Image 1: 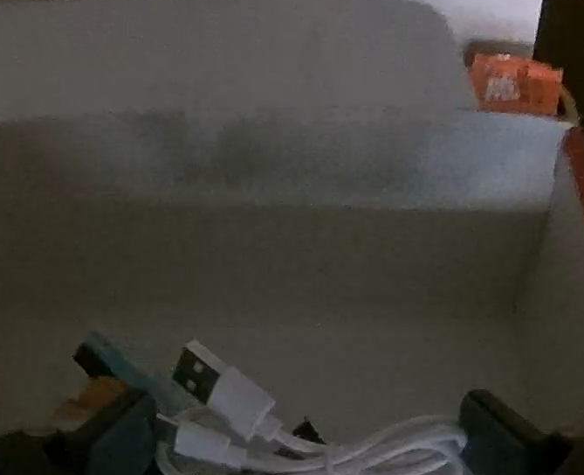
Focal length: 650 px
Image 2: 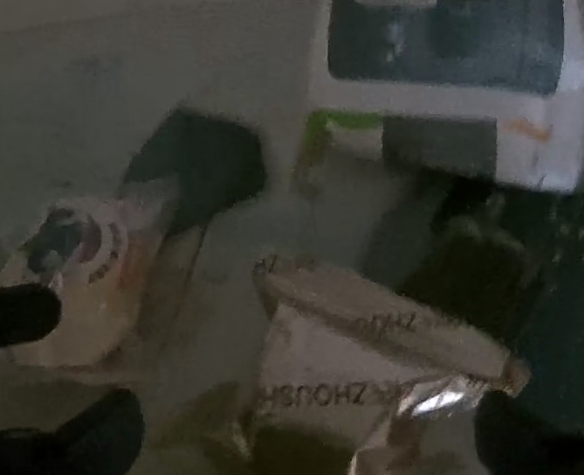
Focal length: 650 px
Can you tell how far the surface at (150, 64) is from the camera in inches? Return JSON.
{"estimate_in": 13.4}
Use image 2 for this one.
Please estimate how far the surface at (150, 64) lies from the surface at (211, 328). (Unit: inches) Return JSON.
{"estimate_in": 6.5}
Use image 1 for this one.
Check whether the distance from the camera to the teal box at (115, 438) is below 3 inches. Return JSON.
{"estimate": false}
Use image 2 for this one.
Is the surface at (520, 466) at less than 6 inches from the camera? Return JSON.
{"estimate": true}
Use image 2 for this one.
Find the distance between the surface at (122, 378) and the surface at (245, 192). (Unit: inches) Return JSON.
{"estimate_in": 3.7}
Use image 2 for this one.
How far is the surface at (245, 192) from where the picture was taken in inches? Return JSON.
{"estimate_in": 11.0}
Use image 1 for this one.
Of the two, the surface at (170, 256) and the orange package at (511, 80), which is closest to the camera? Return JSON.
{"estimate": "surface at (170, 256)"}
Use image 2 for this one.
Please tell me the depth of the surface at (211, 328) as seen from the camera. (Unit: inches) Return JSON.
{"estimate_in": 9.7}
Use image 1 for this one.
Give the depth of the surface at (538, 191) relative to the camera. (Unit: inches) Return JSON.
{"estimate_in": 9.6}
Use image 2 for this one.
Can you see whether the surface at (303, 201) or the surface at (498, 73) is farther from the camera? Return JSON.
{"estimate": "surface at (303, 201)"}
